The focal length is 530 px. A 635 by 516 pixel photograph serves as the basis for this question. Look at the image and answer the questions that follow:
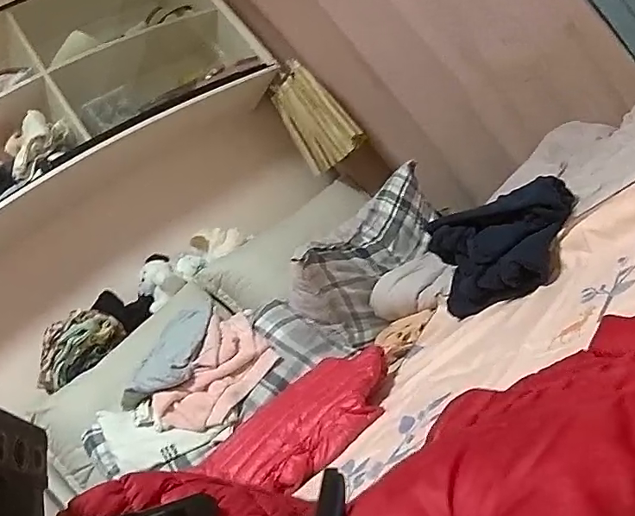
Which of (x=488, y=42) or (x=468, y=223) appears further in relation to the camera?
(x=488, y=42)

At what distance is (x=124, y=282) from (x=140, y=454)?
2.577 feet

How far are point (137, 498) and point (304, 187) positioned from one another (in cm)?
184.7

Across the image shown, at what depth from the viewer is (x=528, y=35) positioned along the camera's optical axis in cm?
139.8

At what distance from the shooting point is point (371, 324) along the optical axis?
135.0 cm

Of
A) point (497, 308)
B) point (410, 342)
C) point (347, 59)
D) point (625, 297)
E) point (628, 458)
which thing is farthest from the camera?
point (347, 59)

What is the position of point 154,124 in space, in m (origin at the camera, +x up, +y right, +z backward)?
(0.462, -0.554, -1.708)

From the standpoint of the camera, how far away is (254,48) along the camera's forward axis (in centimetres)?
199.7

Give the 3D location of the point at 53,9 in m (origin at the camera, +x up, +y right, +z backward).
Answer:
(1.029, -1.062, -1.776)

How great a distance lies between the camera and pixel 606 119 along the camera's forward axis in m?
1.379

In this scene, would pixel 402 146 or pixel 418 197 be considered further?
pixel 402 146

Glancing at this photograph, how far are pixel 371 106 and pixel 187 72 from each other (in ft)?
2.362

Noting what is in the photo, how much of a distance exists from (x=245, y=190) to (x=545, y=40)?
1178 mm

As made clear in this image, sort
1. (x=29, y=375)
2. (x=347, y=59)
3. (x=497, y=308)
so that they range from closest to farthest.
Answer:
(x=497, y=308), (x=29, y=375), (x=347, y=59)

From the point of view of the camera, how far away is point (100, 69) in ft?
5.759

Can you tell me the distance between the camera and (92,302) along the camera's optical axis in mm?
1641

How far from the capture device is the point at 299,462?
0.807 meters

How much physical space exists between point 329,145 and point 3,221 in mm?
1166

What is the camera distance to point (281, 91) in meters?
1.999

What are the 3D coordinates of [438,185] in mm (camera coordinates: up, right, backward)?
(272, 433, -1888)

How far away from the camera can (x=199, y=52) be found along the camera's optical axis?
201.9 cm

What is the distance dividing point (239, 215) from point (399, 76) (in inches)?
29.76

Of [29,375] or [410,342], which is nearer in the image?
[410,342]
